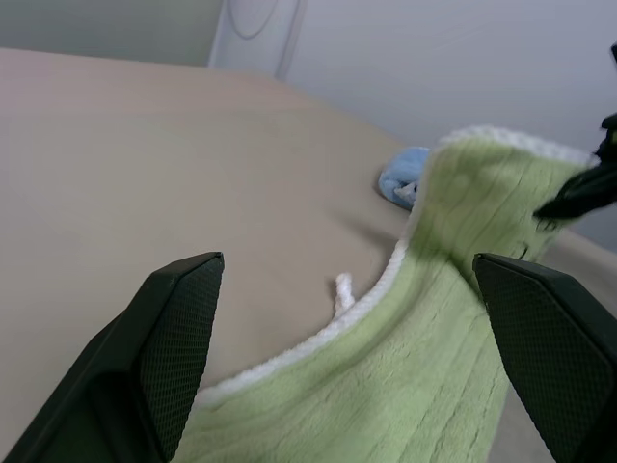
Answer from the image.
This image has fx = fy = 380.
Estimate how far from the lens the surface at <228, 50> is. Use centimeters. Approx. 93.4 centimeters
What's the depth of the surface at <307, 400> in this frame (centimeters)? Approx. 17.4 centimeters
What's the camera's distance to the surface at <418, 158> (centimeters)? Approx. 44.9 centimeters
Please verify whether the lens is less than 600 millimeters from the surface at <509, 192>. Yes
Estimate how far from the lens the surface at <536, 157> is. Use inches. Approx. 9.5 inches
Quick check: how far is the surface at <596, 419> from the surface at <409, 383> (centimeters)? Approx. 14.1 centimeters
